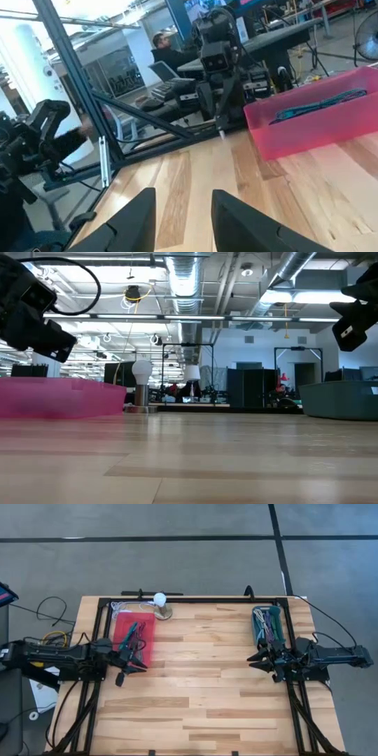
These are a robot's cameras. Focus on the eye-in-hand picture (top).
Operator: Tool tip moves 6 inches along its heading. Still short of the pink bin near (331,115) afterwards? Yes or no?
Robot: yes
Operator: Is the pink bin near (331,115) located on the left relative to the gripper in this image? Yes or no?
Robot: no
